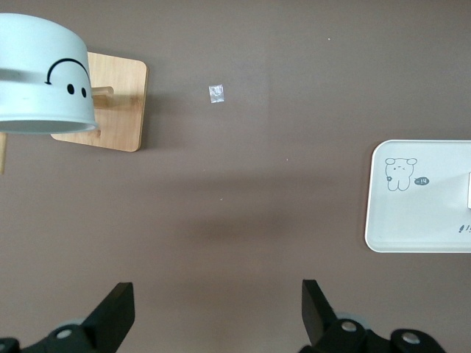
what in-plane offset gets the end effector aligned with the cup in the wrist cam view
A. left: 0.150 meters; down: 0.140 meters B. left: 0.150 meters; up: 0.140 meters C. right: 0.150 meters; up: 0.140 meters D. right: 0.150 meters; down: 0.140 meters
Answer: B. left: 0.150 meters; up: 0.140 meters
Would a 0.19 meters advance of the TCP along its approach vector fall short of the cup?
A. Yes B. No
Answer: B. No
